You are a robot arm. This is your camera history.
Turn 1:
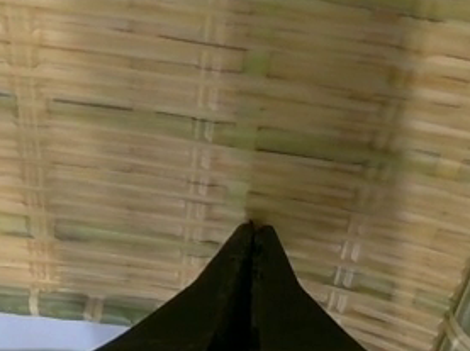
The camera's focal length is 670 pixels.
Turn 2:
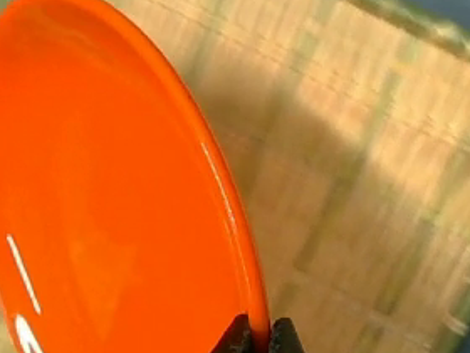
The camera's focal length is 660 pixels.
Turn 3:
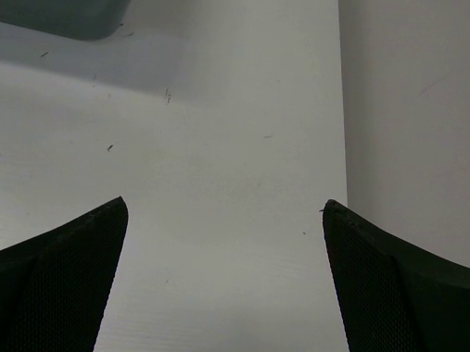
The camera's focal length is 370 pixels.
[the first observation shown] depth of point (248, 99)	0.131 meters
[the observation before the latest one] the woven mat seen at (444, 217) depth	0.233 meters
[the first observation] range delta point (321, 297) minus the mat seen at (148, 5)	0.044 meters
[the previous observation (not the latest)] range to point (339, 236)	0.243 meters
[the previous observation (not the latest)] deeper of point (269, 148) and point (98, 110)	point (269, 148)
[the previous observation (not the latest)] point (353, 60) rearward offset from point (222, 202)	0.109 meters
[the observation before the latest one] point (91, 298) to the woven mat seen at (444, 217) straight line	0.125 meters
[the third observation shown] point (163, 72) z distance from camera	0.371 meters
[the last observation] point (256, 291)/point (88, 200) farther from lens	point (256, 291)
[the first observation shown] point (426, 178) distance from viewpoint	0.141 meters
